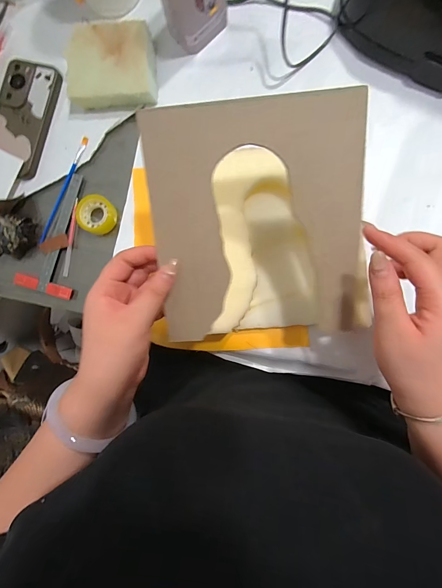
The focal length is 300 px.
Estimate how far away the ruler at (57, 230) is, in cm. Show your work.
Edges: (75, 174), (65, 300)
True size across the view ≈ 17.4 cm
Size in the image = √((75 − 65)² + (300 − 174)²) = 126 px
Distance = focal length × true size / size in the image = 300 × 17.4 / 126 = 41.4 cm
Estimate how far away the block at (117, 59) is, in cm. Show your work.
Edges: (67, 64), (155, 64)
True size across the view ≈ 12.0 cm
Size in the image = 155 − 67 = 88 px
Distance = focal length × true size / size in the image = 300 × 12.0 / 88 = 40.9 cm
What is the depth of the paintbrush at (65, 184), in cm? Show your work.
Edges: (87, 137), (40, 244)
True size across the view ≈ 16.4 cm
Size in the image = √((87 − 40)² + (244 − 137)²) = 117 px
Distance = focal length × true size / size in the image = 300 × 16.4 / 117 = 42.1 cm
